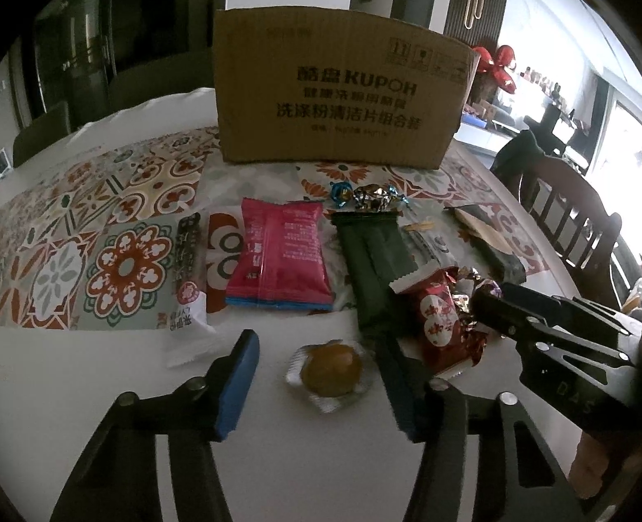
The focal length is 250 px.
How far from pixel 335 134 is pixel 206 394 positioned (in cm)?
21.9

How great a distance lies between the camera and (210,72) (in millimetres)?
461

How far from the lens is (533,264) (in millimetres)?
187

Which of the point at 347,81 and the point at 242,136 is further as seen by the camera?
the point at 242,136

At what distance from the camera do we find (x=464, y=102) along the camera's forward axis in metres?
0.183

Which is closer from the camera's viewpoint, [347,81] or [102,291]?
[102,291]

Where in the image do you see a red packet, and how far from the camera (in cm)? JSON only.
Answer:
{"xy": [439, 321], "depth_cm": 11.4}

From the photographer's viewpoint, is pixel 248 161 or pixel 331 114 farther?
pixel 248 161

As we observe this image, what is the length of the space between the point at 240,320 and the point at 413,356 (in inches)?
3.78

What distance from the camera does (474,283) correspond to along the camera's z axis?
0.141 m

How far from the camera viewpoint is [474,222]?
191 millimetres

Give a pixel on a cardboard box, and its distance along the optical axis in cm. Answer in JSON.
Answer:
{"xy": [340, 99], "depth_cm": 18.1}

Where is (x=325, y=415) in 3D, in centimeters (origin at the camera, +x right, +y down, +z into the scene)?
(0.3, 7.3, 10.4)

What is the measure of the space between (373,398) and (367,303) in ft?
0.166

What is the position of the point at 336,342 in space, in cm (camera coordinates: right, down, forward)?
(0.8, 4.1, 12.3)

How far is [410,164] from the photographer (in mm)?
245

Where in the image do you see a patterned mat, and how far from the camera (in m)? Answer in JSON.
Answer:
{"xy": [113, 222], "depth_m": 0.166}

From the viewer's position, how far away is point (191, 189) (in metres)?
0.198

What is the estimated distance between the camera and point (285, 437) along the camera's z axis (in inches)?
3.74

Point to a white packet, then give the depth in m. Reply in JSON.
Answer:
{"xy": [192, 280], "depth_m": 0.123}

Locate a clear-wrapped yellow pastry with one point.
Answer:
(329, 369)

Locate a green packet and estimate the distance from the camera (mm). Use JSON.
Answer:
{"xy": [373, 264], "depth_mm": 148}

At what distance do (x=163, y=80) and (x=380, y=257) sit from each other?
2.316ft
